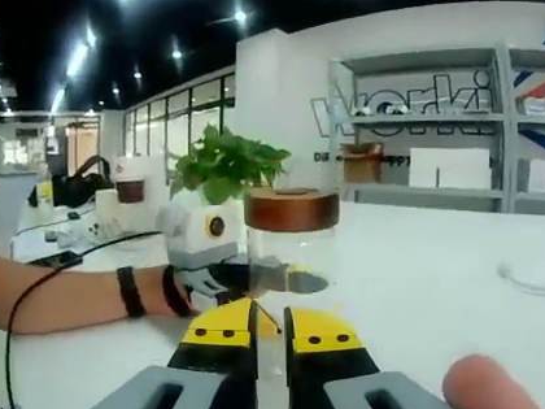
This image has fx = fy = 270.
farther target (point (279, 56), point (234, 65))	point (234, 65)
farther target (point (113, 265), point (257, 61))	point (257, 61)
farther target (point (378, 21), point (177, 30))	point (177, 30)
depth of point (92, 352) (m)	0.2
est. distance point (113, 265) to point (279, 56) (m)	3.2
